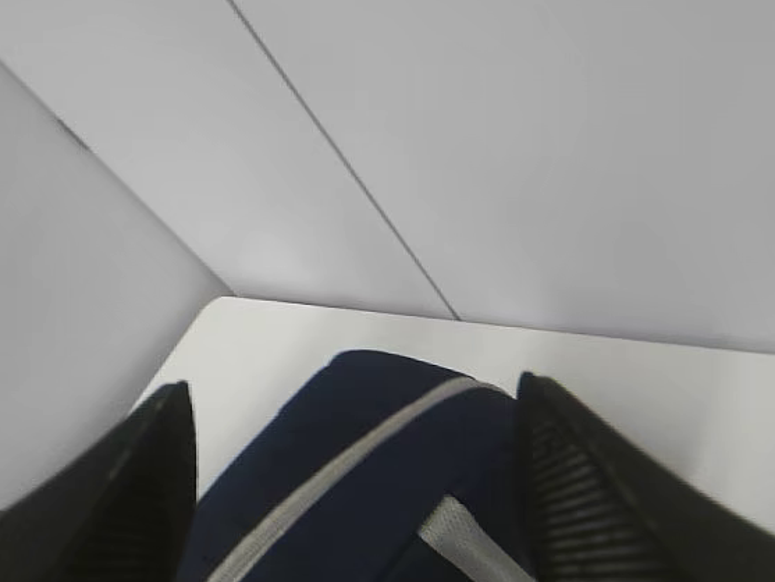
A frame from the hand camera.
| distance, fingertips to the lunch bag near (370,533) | 18.1 cm. |
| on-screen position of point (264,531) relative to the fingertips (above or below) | Below. |
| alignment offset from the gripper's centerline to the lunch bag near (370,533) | 1.0 cm right, then 13.8 cm down. |
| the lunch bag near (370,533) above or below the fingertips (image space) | Below. |
